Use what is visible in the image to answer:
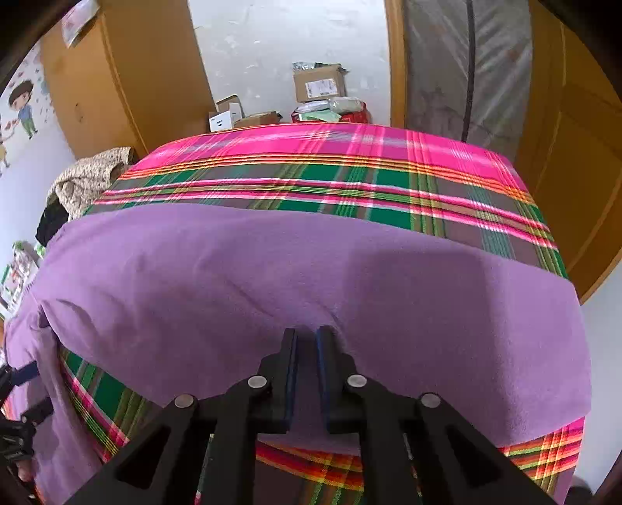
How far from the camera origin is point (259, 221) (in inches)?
7.18

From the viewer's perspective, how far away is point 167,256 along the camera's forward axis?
0.175 meters

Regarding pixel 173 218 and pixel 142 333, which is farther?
pixel 173 218

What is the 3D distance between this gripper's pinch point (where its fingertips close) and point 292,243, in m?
0.067

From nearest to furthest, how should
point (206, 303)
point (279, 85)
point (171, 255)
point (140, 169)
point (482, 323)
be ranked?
1. point (482, 323)
2. point (206, 303)
3. point (171, 255)
4. point (140, 169)
5. point (279, 85)

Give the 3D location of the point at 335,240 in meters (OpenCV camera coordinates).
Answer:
(0.018, -0.022, 0.160)

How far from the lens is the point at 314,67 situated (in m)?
0.756

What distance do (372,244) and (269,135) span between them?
28.9cm

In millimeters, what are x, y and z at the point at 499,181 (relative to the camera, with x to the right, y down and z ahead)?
(234, -111, 206)

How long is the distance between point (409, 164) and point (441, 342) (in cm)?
20.8

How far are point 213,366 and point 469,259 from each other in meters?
0.178

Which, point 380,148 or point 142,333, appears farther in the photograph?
point 380,148

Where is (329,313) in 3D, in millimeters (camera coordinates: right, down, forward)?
(12, 23, 132)

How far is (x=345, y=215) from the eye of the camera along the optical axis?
19.1 cm

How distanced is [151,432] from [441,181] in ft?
0.939

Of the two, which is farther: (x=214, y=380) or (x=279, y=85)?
(x=279, y=85)

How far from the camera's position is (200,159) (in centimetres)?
32.4

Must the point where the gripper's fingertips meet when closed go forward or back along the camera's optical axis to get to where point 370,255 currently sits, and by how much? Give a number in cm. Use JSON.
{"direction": "forward", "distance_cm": 2.1}

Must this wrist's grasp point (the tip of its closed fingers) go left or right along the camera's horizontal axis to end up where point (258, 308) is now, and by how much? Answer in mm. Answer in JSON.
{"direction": "left", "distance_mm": 31}

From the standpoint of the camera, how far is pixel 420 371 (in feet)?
0.353

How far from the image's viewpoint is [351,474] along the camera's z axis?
0.270 ft

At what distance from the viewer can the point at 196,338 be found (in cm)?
13.1

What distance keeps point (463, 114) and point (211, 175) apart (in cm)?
141.4

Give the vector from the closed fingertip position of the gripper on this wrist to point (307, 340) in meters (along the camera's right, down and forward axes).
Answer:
(-0.002, 0.000, -0.004)

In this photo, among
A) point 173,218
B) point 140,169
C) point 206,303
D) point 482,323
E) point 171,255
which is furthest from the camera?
point 140,169

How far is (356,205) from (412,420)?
0.567ft

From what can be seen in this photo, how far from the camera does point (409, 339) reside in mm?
118
